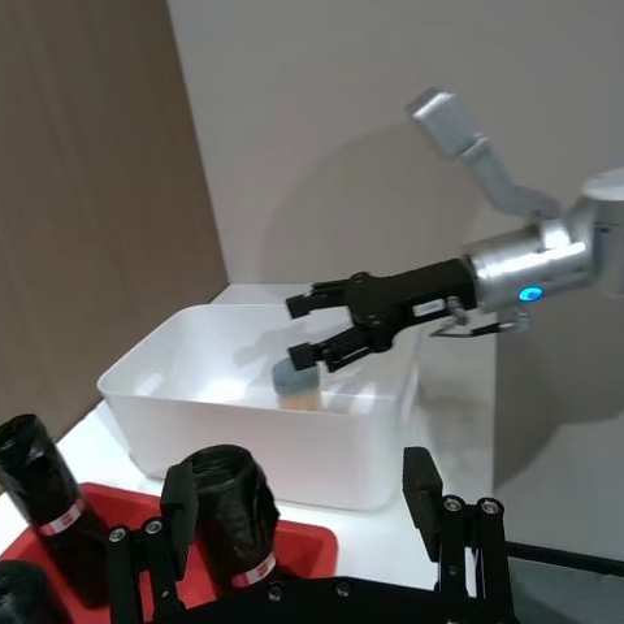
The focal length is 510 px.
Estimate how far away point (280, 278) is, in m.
0.960
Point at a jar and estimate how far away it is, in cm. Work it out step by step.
Pixel: (294, 384)
Edges: (273, 384), (320, 384)
Apparent size = 320 - 273 = 47 px
True size ≈ 4.8 cm
Depth = focal length * true size / apparent size = 510 * 4.8 / 47 = 52.1 cm
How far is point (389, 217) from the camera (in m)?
0.841
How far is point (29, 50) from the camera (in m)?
0.579
